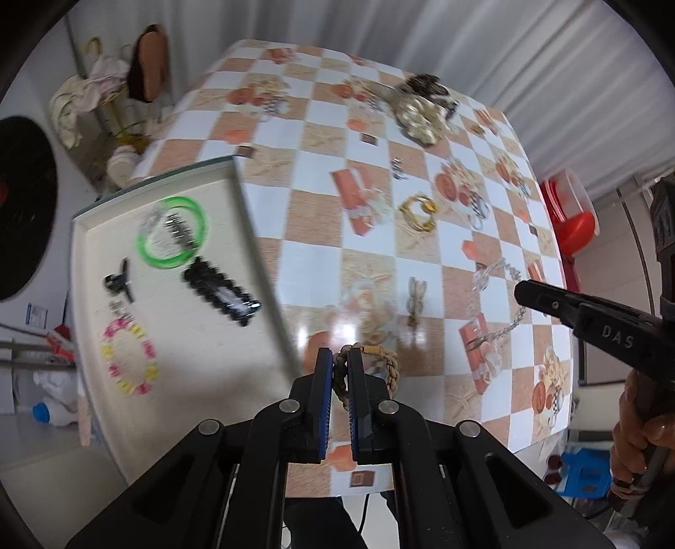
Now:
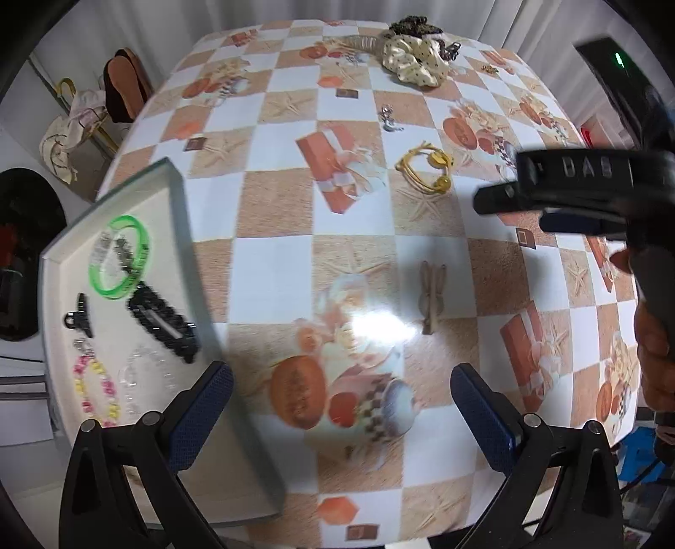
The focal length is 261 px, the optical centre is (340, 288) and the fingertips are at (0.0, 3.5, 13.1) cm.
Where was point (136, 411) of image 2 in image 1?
[182, 373]
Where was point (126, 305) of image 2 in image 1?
[181, 275]
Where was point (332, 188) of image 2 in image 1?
[356, 216]
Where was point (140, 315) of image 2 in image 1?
[198, 285]
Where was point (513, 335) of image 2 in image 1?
[468, 335]
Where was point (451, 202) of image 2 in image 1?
[434, 239]
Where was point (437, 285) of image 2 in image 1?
[419, 294]
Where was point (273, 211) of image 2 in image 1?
[313, 225]
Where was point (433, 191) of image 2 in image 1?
[422, 230]
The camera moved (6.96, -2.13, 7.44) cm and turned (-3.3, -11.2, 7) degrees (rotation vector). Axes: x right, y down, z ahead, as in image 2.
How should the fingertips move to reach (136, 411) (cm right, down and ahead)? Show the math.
In image 1: (182, 373)
Lens distortion: too large to triangulate
Depth by eye ≈ 15.0 cm
Right of the camera ≈ -17.1 cm
Down from the camera ≈ 10.3 cm
From the fingertips = (right, down, depth) − fingertips = (-17.1, 10.3, 15.0) − (0.0, 3.5, 13.1) = (-17.1, 6.8, 1.9) cm
Between the fingers? no
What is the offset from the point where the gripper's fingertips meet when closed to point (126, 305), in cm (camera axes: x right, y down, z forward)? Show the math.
In image 1: (181, 275)
Lens distortion: too large to triangulate
Depth by eye ≈ 16.8 cm
Right of the camera ≈ -18.4 cm
Down from the camera ≈ 1.5 cm
From the fingertips = (right, down, depth) − fingertips = (-18.4, 1.5, 16.8) − (0.0, 3.5, 13.1) = (-18.4, -2.0, 3.7) cm
Between the fingers? no
